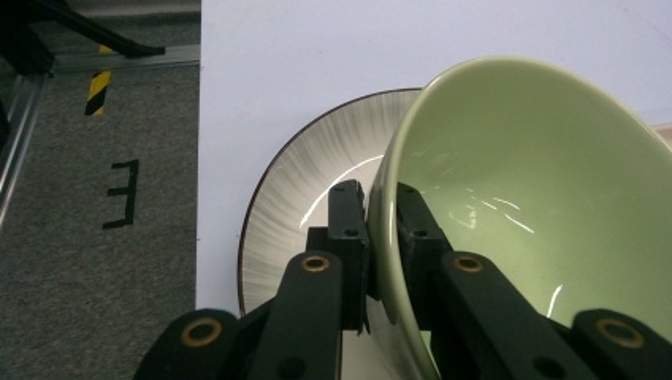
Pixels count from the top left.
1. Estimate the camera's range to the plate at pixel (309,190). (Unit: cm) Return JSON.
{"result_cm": 17}
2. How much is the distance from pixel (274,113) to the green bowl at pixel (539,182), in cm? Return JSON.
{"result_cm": 15}
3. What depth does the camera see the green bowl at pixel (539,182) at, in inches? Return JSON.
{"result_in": 5}
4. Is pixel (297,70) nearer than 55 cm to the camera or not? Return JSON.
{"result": true}
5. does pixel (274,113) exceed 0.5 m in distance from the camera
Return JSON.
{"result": false}
